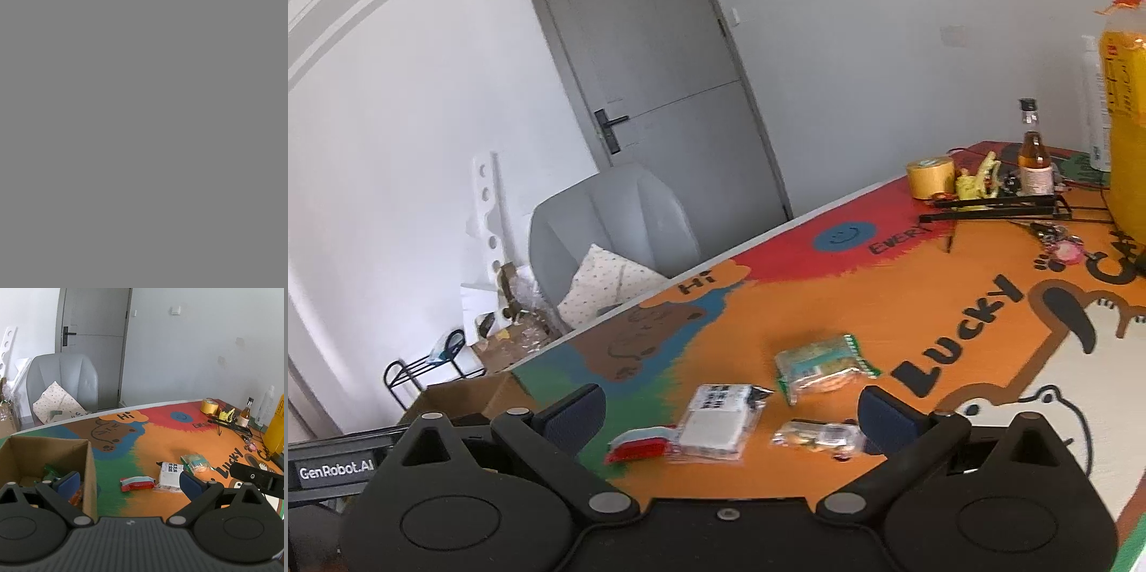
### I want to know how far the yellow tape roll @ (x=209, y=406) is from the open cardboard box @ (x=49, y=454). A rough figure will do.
Approximately 64 cm.

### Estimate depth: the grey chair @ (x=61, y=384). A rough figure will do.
The depth is 93 cm.

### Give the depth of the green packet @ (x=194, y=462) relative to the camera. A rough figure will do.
I'd estimate 36 cm.

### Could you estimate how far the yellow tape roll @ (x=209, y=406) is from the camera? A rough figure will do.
The depth is 67 cm.

